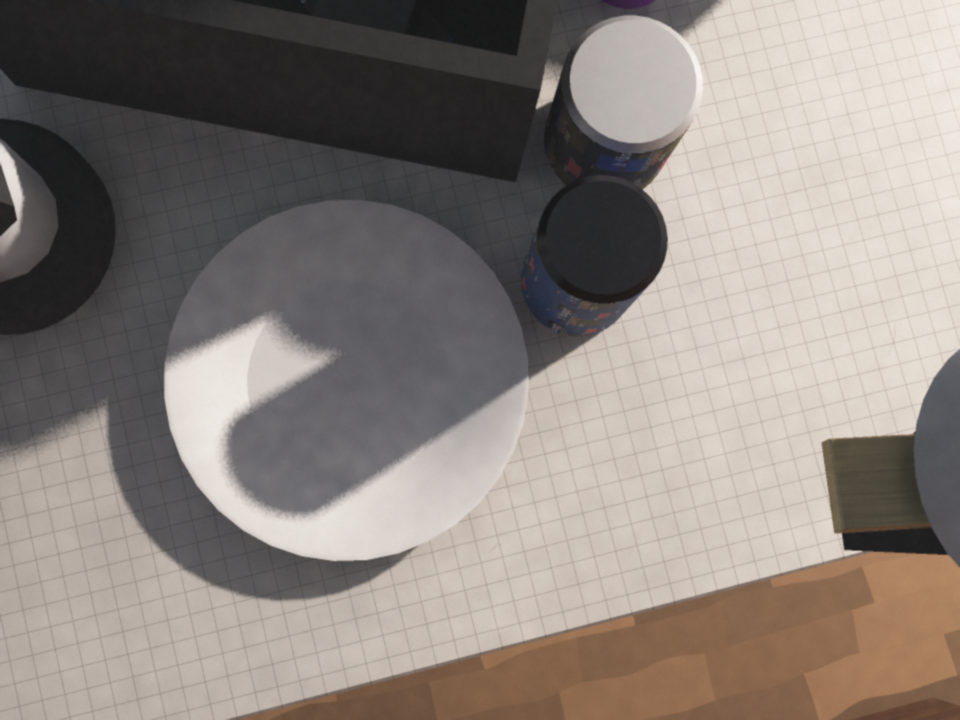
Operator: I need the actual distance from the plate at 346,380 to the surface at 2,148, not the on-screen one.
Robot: 9 inches
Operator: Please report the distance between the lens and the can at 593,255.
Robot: 27 inches
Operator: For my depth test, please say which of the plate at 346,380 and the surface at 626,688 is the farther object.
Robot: the surface at 626,688
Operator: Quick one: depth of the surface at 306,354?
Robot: 31 inches
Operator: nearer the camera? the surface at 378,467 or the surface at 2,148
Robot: the surface at 2,148
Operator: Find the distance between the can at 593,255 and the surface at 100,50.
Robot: 11 inches
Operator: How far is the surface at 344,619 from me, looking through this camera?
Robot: 31 inches
